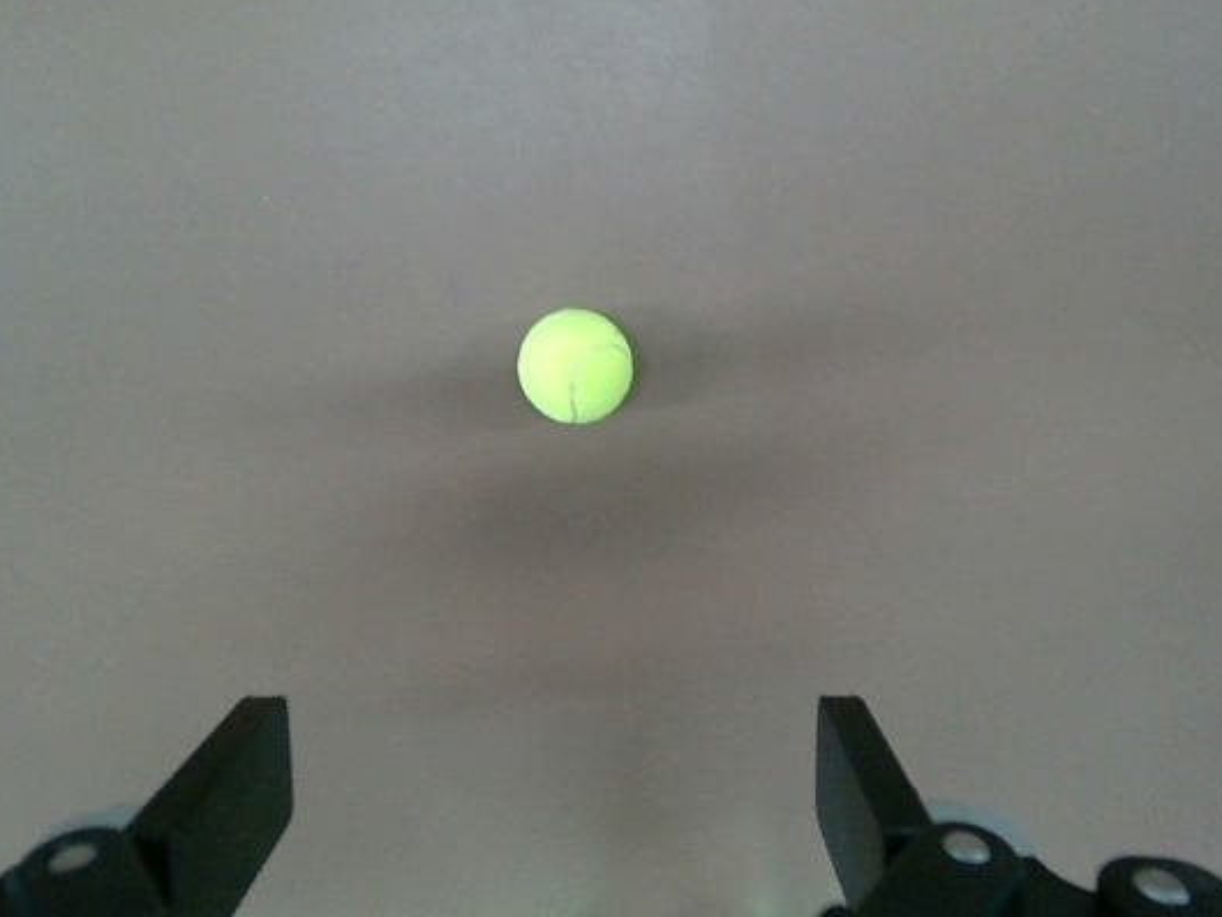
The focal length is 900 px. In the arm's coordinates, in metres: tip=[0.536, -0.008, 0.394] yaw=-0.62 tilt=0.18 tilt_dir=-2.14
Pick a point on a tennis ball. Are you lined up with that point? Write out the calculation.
Tennis ball: pixel (576, 352)
Spot straight below the gripper: (587, 318)
Error right in the picture ≈ -0.007 m
Error up in the picture ≈ -0.016 m
Picture right, in the arm's axes = (cos(yaw), sin(yaw)) = (cos(-0.62), sin(-0.62)) = (0.814, -0.581)
Picture up, in the arm's axes = (-sin(yaw), cos(yaw)) = (0.581, 0.814)
Move = error right * picture right + error up * picture up = -0.007 * (0.814, -0.581) + (-0.016) * (0.581, 0.814) = (-0.015, -0.009) m
New position = tip + move = (0.536, -0.008) + (-0.015, -0.009) = (0.521, -0.017) m
Length of the move = sqrt((-0.015)^2 + (-0.009)^2) = 0.017 m
Lined up (within 0.02 m)? 0.017 < 0.02, so yes
